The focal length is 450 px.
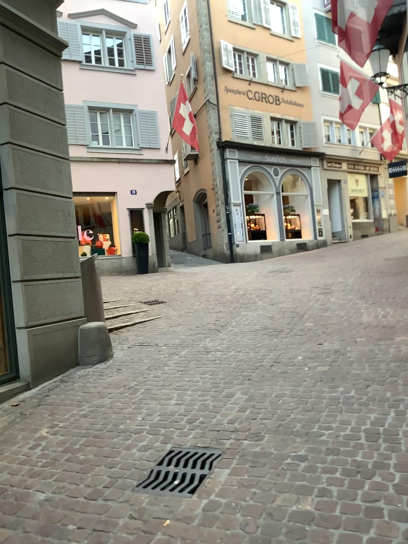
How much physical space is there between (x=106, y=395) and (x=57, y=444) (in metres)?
0.90

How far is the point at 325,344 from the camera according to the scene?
15.9 feet

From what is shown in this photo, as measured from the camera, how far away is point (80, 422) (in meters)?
3.50

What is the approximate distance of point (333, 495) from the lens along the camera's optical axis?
216 centimetres

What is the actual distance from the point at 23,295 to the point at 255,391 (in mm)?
2540

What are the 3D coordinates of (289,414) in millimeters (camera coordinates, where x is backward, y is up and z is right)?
(-3166, -1045, 605)

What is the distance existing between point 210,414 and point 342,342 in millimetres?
2059

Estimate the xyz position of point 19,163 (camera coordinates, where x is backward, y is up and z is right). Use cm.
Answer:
(-471, 107, -193)

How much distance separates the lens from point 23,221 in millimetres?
4668

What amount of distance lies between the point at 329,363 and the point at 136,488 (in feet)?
7.56

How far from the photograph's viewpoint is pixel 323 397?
133 inches

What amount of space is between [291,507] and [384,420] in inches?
41.6

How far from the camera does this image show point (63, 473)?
2.73 metres

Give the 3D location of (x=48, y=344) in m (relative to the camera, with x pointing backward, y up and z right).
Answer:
(-4.91, -0.85, -1.68)

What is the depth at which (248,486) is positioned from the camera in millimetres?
2338

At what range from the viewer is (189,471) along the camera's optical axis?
258 centimetres

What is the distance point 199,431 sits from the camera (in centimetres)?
312
